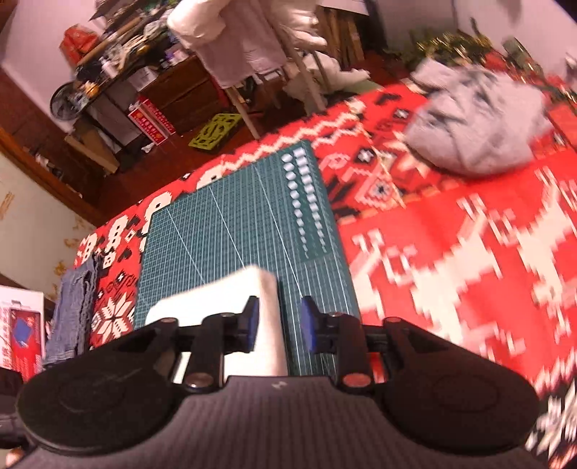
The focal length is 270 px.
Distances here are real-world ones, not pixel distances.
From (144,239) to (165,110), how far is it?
1.69 metres

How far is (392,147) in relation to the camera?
294 mm

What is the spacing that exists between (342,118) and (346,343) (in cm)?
36.4

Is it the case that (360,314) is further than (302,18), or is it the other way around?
(302,18)

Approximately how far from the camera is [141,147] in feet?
6.85

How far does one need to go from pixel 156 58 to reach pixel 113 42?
1.384ft

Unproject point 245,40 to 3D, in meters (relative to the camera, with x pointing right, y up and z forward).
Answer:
(-0.124, 0.707, 0.760)

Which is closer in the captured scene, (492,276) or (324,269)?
(492,276)

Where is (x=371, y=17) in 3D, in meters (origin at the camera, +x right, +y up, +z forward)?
(0.541, 1.309, 1.106)

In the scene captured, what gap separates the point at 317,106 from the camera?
1.01m

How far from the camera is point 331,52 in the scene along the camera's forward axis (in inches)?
51.37

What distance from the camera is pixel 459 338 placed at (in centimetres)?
17.0

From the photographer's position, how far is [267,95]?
1522 mm

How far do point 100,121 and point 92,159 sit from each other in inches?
15.34

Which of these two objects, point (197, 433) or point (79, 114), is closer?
point (197, 433)

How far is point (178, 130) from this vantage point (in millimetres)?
1825

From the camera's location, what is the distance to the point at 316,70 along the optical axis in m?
1.14
